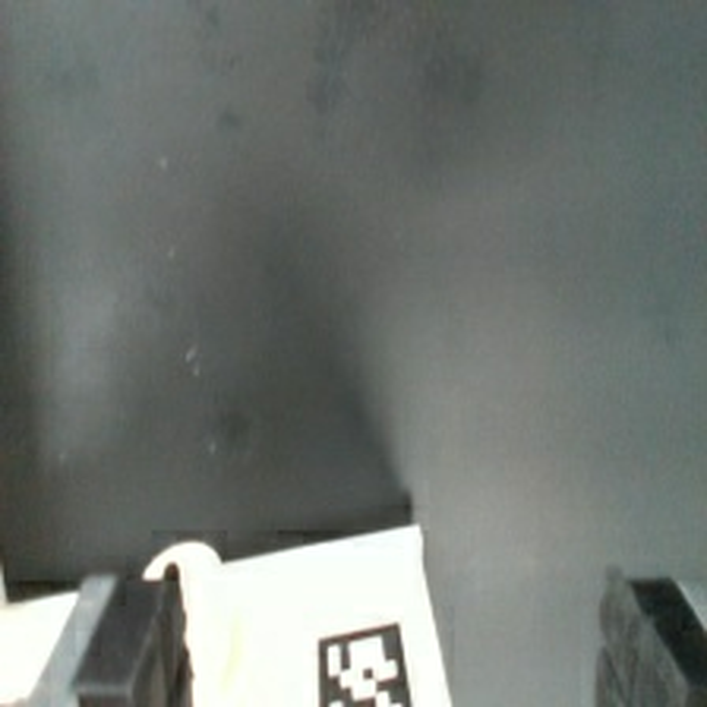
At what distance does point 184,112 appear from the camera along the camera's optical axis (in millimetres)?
119

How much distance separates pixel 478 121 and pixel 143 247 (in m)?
0.086

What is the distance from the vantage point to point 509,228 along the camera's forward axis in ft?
0.433

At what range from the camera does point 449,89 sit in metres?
0.124

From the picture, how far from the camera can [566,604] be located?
155mm

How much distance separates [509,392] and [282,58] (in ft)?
0.260

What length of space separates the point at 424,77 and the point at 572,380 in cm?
6.5

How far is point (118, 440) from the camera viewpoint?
133mm

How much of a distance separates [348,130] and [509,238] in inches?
1.80

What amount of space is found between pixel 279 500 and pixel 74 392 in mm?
55

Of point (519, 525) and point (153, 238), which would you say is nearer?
point (153, 238)

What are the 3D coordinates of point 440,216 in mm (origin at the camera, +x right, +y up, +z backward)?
(21, 19, -130)

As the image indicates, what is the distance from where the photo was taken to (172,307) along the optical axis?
0.128 meters

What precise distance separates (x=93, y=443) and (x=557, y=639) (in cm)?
14.0

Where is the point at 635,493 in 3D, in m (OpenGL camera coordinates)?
(0.083, -0.025, -0.151)

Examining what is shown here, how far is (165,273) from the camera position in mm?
126

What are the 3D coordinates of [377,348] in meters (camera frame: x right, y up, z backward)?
(0.005, 0.000, -0.135)

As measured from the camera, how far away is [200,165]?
122 millimetres

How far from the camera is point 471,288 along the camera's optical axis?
0.134 meters

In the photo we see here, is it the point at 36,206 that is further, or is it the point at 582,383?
the point at 582,383
